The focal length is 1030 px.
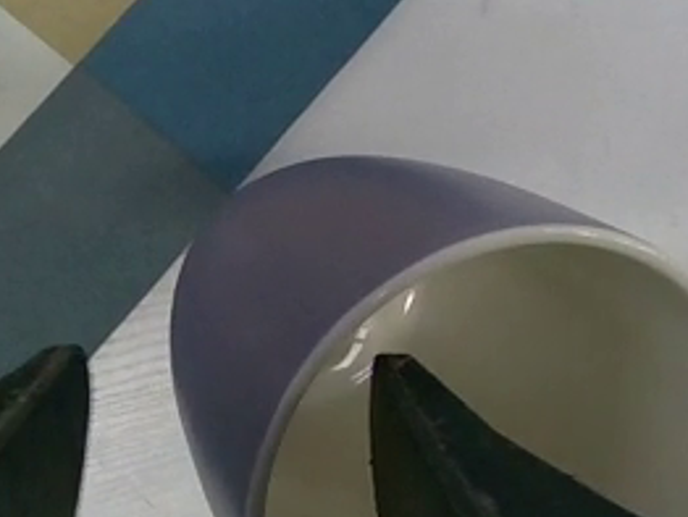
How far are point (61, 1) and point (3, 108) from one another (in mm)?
37

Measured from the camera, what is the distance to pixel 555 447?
0.20m

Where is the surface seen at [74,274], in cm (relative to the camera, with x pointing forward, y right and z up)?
(31.7, -8.5, -0.5)

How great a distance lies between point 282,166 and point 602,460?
6.86 inches

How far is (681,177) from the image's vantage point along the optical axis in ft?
1.27

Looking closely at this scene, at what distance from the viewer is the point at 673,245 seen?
0.39m

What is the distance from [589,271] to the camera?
17.3cm

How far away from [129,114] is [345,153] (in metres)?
0.07

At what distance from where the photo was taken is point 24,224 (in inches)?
12.15

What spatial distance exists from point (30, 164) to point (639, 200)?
0.22 meters

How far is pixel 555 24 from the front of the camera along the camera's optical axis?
359 mm

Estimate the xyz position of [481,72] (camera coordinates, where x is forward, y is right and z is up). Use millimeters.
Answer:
(354, 46, 64)

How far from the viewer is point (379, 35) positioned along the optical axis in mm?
340

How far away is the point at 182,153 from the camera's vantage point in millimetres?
322

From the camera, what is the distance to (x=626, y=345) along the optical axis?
179 mm

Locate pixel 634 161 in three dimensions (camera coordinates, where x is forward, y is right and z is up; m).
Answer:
(0.379, 0.104, 0.035)

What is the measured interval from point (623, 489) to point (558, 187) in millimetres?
198
